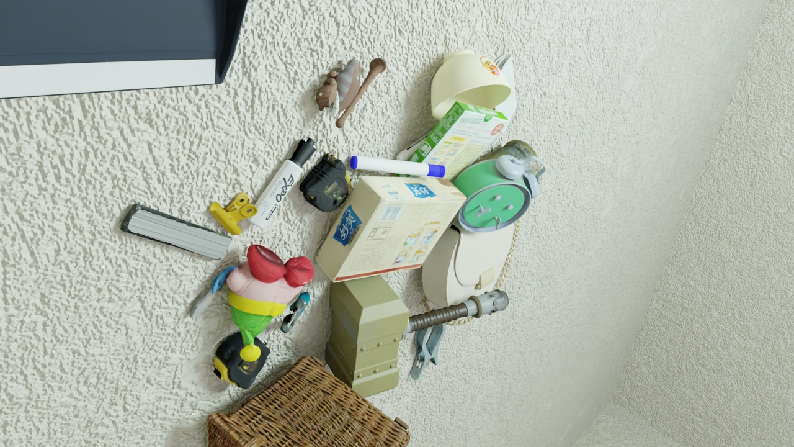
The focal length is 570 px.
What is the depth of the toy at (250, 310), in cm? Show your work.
Edge pixels: (310, 261), (239, 356)
Actual size ≈ 14.7 cm
Apparent size = √((310 - 239)² + (356 - 261)²) = 119 px
Distance from the camera = focal length · actual size / apparent size = 570 · 14.7 / 119 = 70.4 cm
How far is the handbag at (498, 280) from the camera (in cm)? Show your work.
Edge pixels: (423, 307), (520, 227)
Actual size ≈ 23.8 cm
Apparent size = √((520 - 423)² + (307 - 227)²) = 126 px
Distance from the camera = focal length · actual size / apparent size = 570 · 23.8 / 126 = 107.7 cm
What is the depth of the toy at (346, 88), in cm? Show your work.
Edge pixels: (384, 59), (336, 126)
Actual size ≈ 10.0 cm
Apparent size = √((384 - 336)² + (126 - 59)²) = 82 px
Distance from the camera = focal length · actual size / apparent size = 570 · 10.0 / 82 = 69.5 cm
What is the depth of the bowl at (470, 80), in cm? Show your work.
Edge pixels: (430, 89), (512, 89)
Actual size ≈ 11.8 cm
Apparent size = 512 - 430 = 82 px
Distance from the camera = focal length · actual size / apparent size = 570 · 11.8 / 82 = 82.0 cm
